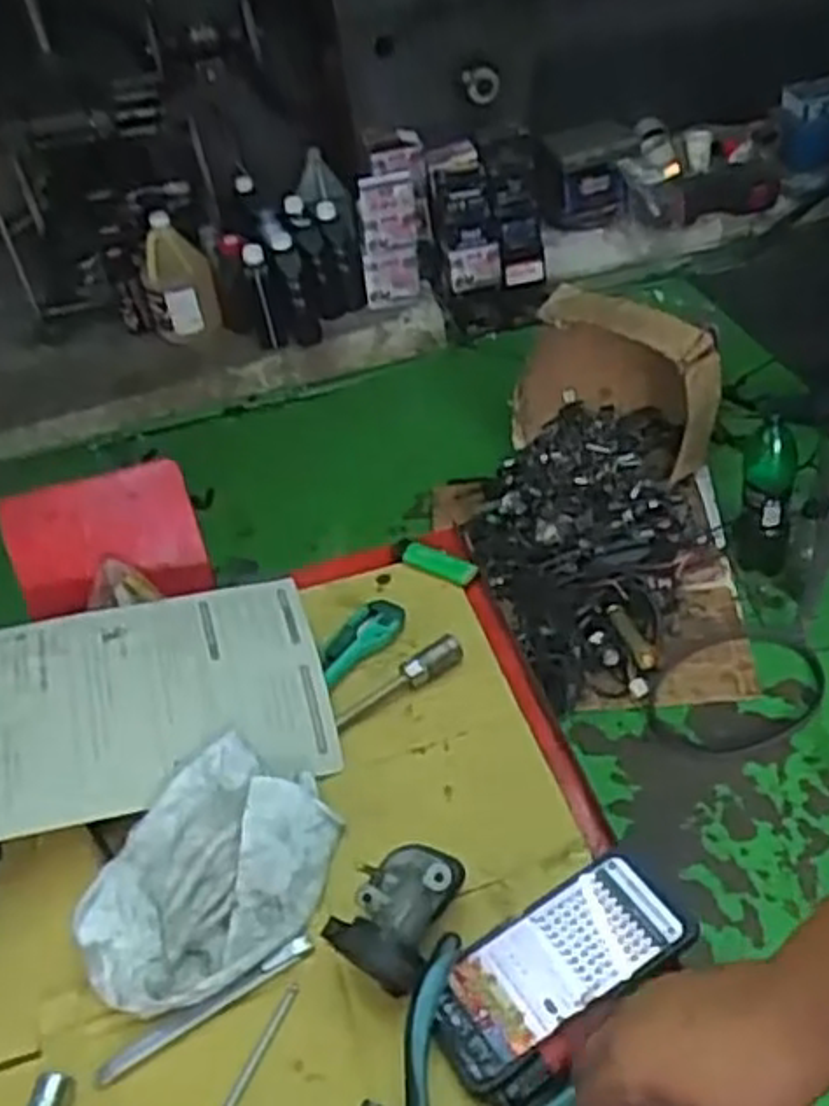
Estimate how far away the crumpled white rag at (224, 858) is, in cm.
68.9
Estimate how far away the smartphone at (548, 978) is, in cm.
64.0
